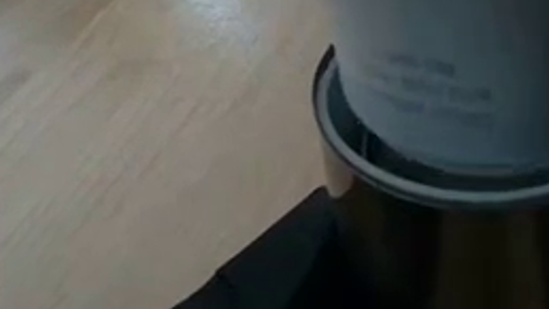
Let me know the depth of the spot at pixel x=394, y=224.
73 mm.
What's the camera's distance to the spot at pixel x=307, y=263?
80 mm.
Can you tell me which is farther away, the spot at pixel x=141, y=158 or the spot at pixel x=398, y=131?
The spot at pixel x=141, y=158.
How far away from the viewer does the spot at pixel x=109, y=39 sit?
264 mm.
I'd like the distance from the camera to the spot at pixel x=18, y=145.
224 mm.
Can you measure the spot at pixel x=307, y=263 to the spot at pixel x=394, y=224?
12 mm.
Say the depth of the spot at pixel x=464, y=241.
69 mm.
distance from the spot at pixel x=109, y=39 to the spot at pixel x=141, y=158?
76 mm.
